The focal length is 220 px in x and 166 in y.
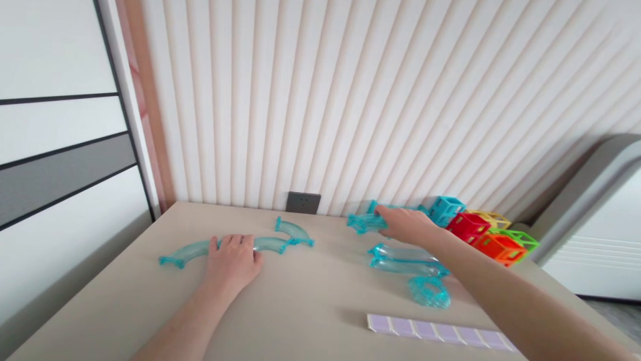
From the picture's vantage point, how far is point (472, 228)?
556 mm

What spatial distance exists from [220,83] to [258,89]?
77 mm

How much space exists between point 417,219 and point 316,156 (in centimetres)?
26.9

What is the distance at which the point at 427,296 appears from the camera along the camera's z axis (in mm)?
455

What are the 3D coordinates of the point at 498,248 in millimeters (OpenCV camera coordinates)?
(330, 165, 476)

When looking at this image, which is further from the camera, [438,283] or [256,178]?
[256,178]

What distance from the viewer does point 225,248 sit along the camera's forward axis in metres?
0.424

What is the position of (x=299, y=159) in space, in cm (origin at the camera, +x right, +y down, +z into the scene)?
(-5.4, -7.0, 54.1)

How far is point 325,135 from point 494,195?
51.1cm

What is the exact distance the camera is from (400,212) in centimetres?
47.7

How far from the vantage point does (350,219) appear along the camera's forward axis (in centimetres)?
52.6

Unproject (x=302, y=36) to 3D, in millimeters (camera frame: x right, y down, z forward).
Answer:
(-31, -334, 360)

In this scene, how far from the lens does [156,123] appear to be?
460mm

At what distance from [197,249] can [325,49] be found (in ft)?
1.838

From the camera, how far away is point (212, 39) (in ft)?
1.154

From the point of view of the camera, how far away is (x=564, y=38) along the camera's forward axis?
0.390 metres

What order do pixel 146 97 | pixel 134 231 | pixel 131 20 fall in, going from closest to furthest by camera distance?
pixel 131 20, pixel 146 97, pixel 134 231

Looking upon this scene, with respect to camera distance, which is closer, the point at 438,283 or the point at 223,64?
the point at 223,64

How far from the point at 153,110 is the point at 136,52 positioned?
0.143 meters

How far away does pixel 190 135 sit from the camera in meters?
0.486

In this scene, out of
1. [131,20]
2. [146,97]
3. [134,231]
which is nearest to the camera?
[131,20]

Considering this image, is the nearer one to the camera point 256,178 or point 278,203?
point 256,178

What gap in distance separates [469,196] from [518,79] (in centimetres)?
37.4
